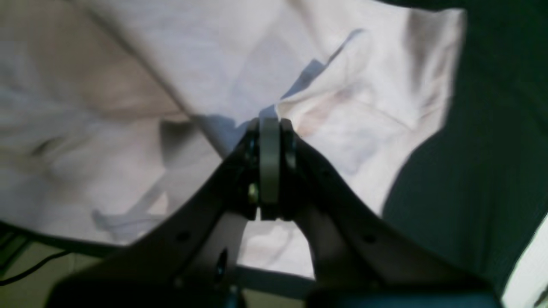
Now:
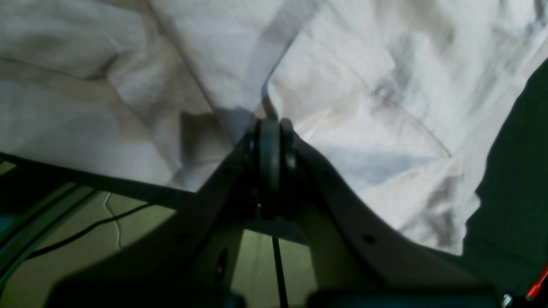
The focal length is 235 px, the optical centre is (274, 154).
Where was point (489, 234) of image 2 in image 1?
hidden
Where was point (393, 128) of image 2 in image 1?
hidden
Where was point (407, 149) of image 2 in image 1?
hidden
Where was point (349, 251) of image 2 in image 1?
on the gripper
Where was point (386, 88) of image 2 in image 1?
hidden
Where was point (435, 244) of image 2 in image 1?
hidden
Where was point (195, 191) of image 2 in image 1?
[128, 247]
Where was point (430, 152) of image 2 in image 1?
hidden
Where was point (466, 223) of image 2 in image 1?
hidden
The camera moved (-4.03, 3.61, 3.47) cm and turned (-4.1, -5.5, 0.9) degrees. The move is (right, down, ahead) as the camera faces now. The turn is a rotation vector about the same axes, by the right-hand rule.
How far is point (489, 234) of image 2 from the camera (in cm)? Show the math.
Same point in image 1: hidden, so can't triangulate
Estimated depth ~ 22.0 cm
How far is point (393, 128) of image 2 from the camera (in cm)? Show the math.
Same point in image 1: hidden, so can't triangulate
Estimated depth ~ 15.8 cm
